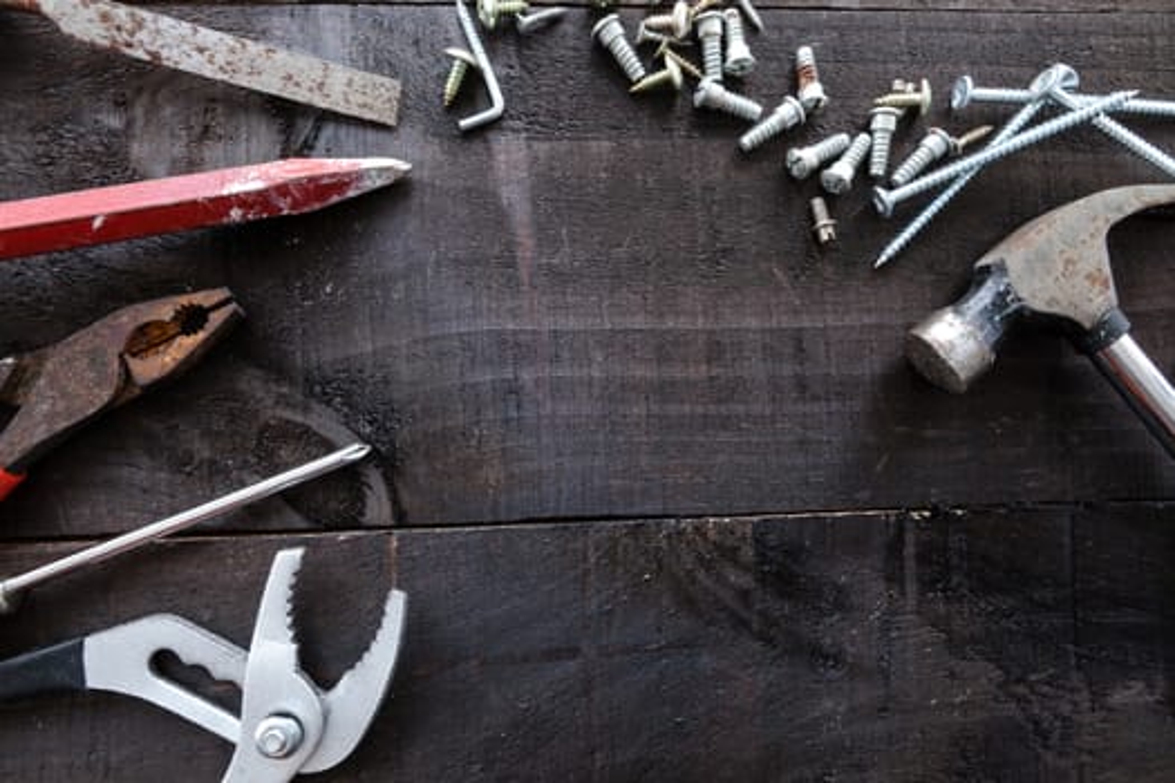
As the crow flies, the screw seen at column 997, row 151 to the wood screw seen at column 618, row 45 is 4.8 inches.
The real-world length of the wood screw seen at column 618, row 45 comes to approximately 0.9 inches.
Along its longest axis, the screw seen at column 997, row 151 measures 3.5 inches.
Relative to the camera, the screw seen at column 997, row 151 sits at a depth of 16.4 inches.
